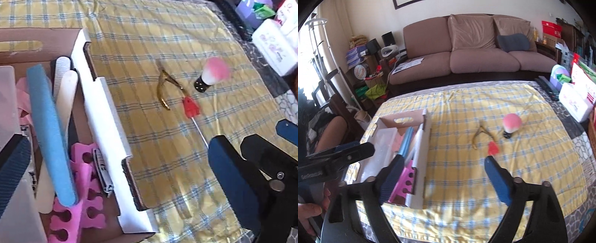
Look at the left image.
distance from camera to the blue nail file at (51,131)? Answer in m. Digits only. 0.218
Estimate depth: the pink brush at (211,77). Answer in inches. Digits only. 14.1
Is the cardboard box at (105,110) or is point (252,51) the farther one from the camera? point (252,51)
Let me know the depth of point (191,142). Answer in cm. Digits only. 33.7
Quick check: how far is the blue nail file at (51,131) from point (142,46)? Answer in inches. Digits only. 9.7
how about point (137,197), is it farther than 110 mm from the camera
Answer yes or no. yes
